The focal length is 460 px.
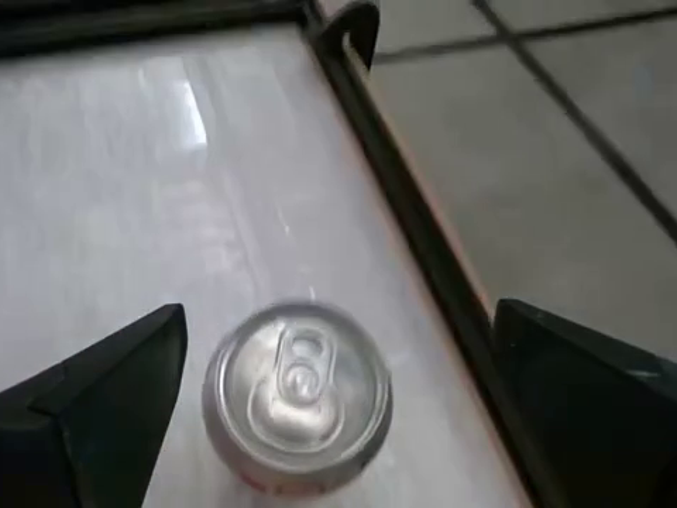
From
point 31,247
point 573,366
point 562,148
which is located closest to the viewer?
point 573,366

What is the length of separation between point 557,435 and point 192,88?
37.3 centimetres

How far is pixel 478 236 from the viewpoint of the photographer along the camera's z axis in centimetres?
138.7

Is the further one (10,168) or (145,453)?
(10,168)

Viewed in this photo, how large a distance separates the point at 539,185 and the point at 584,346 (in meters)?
1.567

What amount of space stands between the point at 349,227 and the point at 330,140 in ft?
0.273

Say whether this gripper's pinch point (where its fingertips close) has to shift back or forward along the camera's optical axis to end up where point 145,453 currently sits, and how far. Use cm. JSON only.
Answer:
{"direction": "back", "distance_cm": 2.8}

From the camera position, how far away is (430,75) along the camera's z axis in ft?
5.692

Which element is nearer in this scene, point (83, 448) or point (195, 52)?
point (83, 448)

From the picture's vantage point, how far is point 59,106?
0.347m

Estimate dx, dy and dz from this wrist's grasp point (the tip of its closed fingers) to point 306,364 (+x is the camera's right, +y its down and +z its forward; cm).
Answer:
(-1.0, 1.8, 4.0)

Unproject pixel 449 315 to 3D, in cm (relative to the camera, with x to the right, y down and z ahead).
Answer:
(6.8, 3.8, 29.4)

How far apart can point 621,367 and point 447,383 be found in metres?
0.213

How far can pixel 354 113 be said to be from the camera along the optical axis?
0.372 metres

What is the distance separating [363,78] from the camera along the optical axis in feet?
1.276

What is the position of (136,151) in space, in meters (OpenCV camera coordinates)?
(-0.154, -0.078, 0.334)

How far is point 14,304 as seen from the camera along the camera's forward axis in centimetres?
26.3

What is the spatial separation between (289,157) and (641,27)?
91.70 inches

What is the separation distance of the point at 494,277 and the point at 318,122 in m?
1.063

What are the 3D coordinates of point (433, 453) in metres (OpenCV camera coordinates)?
(0.051, 0.110, 0.257)

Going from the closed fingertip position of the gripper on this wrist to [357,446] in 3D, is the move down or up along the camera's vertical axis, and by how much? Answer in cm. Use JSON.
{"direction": "down", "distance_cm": 4.1}

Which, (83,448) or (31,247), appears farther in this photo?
(31,247)

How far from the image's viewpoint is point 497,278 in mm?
1321

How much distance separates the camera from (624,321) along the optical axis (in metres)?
1.306

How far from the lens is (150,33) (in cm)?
39.7

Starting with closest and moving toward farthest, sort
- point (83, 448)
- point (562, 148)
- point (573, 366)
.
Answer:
point (83, 448) → point (573, 366) → point (562, 148)

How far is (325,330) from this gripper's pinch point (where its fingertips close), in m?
0.048
